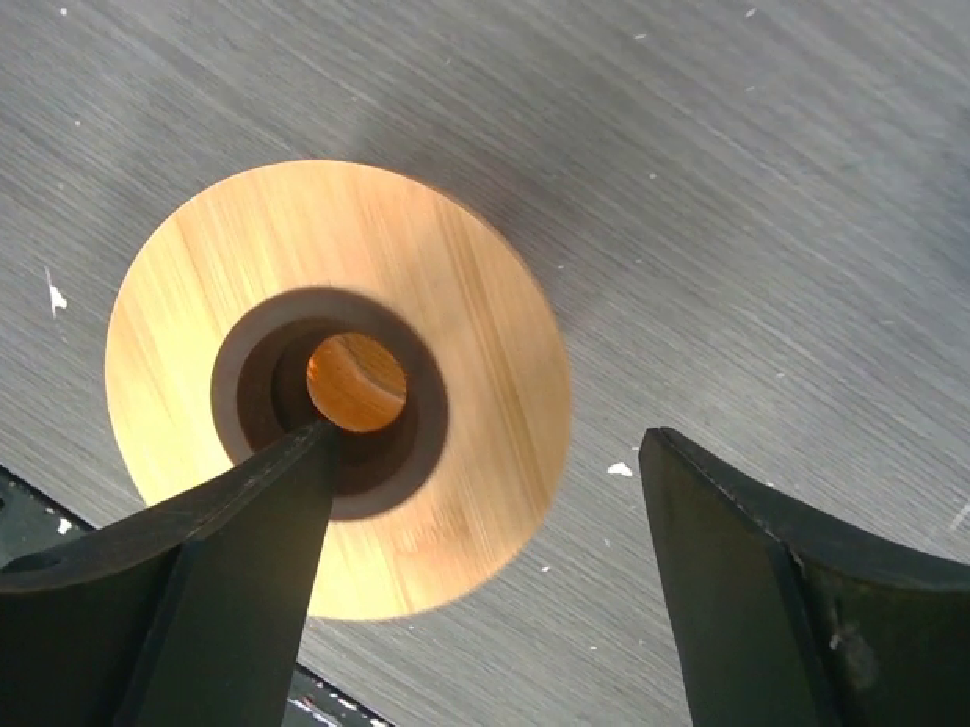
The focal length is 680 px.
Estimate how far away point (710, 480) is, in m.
0.11
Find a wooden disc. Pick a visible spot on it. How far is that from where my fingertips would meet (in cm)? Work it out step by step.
Where the fingertips would meet: at (484, 442), depth ≈ 14.9 cm
Wooden disc: at (318, 256), depth ≈ 15.9 cm
Forward = object depth − fingertip depth = 15.9 − 14.9 = 1.0 cm
Right of the fingertips ≈ -3.9 cm
Down from the fingertips ≈ -4.2 cm
Distance = √(forward² + right² + down²) = √(1.0² + (-3.9)² + (-4.2)²) = 5.8 cm
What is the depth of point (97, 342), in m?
0.33
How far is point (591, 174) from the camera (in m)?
0.28
